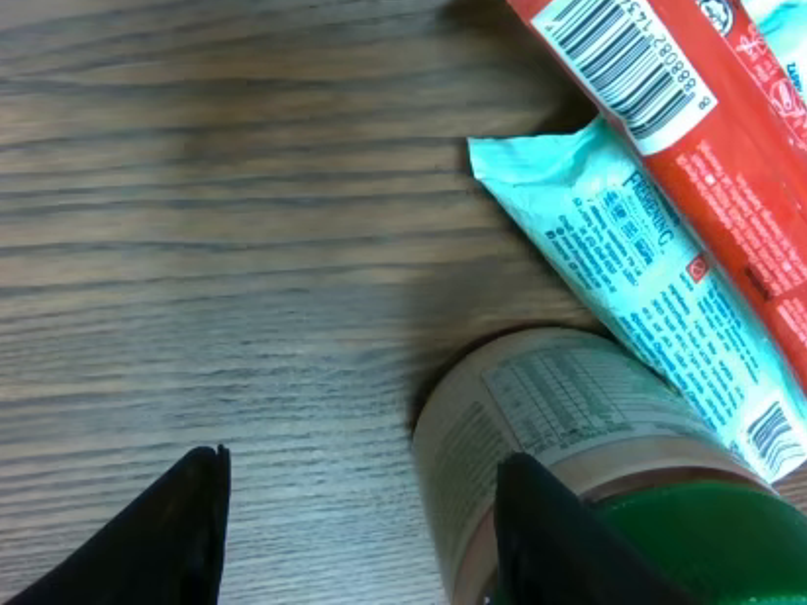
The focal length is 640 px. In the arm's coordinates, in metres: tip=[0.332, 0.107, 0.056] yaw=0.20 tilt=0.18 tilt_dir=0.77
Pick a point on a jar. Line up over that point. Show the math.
Jar: at (588, 439)
Where the gripper would land: (328, 309)
Offset right in the picture ≈ 0.043 m
Offset up in the picture ≈ -0.006 m
Picture right, in the arm's axes = (cos(yaw), sin(yaw)) = (cos(0.20), sin(0.20)) = (0.980, 0.199)
Picture up, in the arm's axes = (-sin(yaw), cos(yaw)) = (-0.199, 0.980)
Move = offset right · picture right + offset up · picture up = 0.043 · (0.980, 0.199) + (-0.006) · (-0.199, 0.980) = (0.043, 0.003) m
Target = tip + move = (0.332, 0.107) + (0.043, 0.003) = (0.375, 0.110) m
Distance to move = √(0.043² + 0.003²) = 0.043 m
Lined up to begin with (within 0.02 m)? 0.043 ≥ 0.02, so no
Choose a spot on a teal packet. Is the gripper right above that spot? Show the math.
Teal packet: at (637, 273)
Where the gripper would land: (328, 309)
Offset right in the picture ≈ 0.064 m
Offset up in the picture ≈ 0.016 m
Picture right, in the arm's axes = (cos(yaw), sin(yaw)) = (cos(0.20), sin(0.20)) = (0.980, 0.199)
Picture up, in the arm's axes = (-sin(yaw), cos(yaw)) = (-0.199, 0.980)
Move = offset right · picture right + offset up · picture up = 0.064 · (0.980, 0.199) + 0.016 · (-0.199, 0.980) = (0.060, 0.028) m
Target = tip + move = (0.332, 0.107) + (0.060, 0.028) = (0.392, 0.135) m
Distance to move = √(0.060² + 0.028²) = 0.066 m
Lined up (within 0.02 m)? 0.066 ≥ 0.02, so no
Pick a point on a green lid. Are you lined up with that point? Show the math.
Green lid: at (727, 557)
Where the gripper would land: (328, 309)
Offset right in the picture ≈ 0.050 m
Offset up in the picture ≈ -0.006 m
Picture right, in the arm's axes = (cos(yaw), sin(yaw)) = (cos(0.20), sin(0.20)) = (0.980, 0.199)
Picture up, in the arm's axes = (-sin(yaw), cos(yaw)) = (-0.199, 0.980)
Move = offset right · picture right + offset up · picture up = 0.050 · (0.980, 0.199) + (-0.006) · (-0.199, 0.980) = (0.050, 0.004) m
Target = tip + move = (0.332, 0.107) + (0.050, 0.004) = (0.382, 0.111) m
Distance to move = √(0.050² + 0.004²) = 0.050 m
Lined up (within 0.02 m)? 0.050 ≥ 0.02, so no
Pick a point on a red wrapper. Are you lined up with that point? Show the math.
Red wrapper: at (727, 155)
Where the gripper would land: (328, 309)
Offset right in the picture ≈ 0.069 m
Offset up in the picture ≈ 0.043 m
Picture right, in the arm's axes = (cos(yaw), sin(yaw)) = (cos(0.20), sin(0.20)) = (0.980, 0.199)
Picture up, in the arm's axes = (-sin(yaw), cos(yaw)) = (-0.199, 0.980)
Move = offset right · picture right + offset up · picture up = 0.069 · (0.980, 0.199) + 0.043 · (-0.199, 0.980) = (0.059, 0.056) m
Target = tip + move = (0.332, 0.107) + (0.059, 0.056) = (0.391, 0.163) m
Distance to move = √(0.059² + 0.056²) = 0.081 m
Lined up (within 0.02 m)? 0.081 ≥ 0.02, so no
